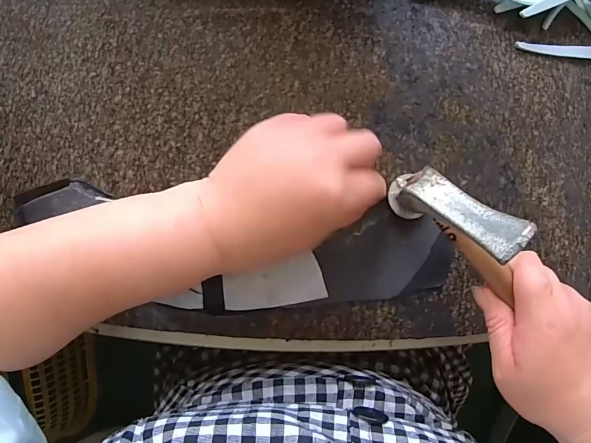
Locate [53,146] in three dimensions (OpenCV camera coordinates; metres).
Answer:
(-0.198, -0.056, 0.285)

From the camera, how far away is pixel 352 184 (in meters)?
0.215

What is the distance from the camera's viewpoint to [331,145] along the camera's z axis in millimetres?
214

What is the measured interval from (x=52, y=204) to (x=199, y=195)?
14.5 cm

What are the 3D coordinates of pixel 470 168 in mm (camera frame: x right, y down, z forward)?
(135, -39, 292)

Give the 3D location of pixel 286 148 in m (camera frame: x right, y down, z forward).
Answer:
(-0.005, -0.038, 0.212)

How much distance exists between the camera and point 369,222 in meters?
0.291

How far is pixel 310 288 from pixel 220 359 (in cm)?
13.7

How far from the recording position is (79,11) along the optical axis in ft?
0.933

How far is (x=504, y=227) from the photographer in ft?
0.500

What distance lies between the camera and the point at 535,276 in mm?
206

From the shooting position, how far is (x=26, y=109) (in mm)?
285

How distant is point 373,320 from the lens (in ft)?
0.966

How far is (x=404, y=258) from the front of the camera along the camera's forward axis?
0.946ft
